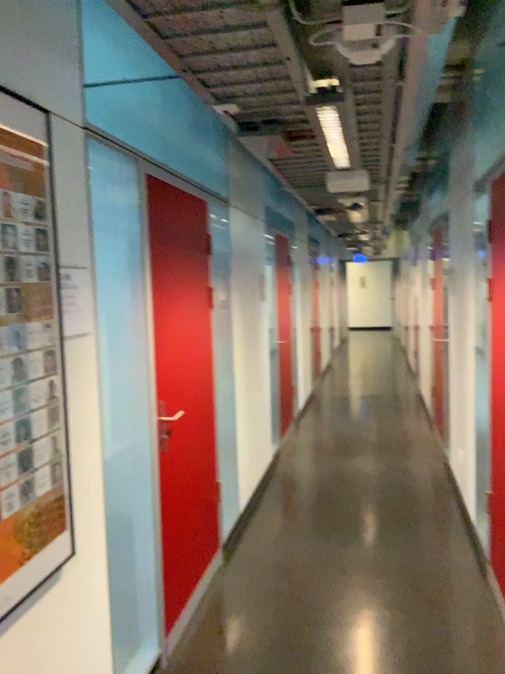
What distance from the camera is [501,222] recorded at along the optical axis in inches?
105

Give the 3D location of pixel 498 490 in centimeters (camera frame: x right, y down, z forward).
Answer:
(114, 71, 283)

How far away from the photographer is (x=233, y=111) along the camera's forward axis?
2410 millimetres

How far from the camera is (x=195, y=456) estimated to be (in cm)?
317

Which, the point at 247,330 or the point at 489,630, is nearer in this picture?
the point at 489,630

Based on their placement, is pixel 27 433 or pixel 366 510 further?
pixel 366 510

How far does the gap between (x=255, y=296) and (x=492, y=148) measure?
1972 millimetres

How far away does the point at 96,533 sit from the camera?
2029 mm

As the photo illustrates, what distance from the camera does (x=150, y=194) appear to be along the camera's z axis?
2591 mm

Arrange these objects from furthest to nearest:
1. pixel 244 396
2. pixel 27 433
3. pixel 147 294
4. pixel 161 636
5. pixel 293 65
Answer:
pixel 244 396
pixel 161 636
pixel 147 294
pixel 293 65
pixel 27 433

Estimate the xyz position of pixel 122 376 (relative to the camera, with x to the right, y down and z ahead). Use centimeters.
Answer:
(-51, 15, 239)

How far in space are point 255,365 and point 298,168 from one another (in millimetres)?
1621

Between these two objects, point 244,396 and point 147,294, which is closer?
point 147,294

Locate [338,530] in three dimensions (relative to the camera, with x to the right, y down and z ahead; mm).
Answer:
(564, 1268, 4020)

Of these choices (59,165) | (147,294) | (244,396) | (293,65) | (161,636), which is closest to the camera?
(59,165)

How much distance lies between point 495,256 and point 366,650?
1.86 meters

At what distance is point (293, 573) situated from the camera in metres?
3.45

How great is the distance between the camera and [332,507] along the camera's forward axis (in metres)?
4.44

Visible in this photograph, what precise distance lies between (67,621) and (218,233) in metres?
2.37

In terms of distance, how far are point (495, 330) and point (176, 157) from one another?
7.13 ft

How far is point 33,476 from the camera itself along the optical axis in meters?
1.62

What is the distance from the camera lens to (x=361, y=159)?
3136 millimetres

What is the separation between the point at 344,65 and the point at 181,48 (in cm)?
53
